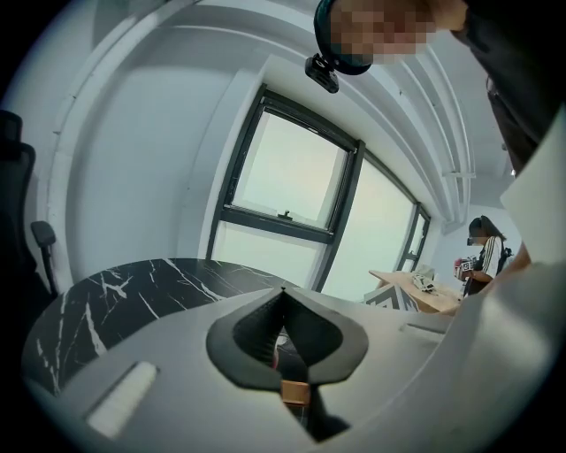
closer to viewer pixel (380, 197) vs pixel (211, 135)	Pixel (211, 135)
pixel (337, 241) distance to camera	41.1 inches
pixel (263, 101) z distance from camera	27.4 inches
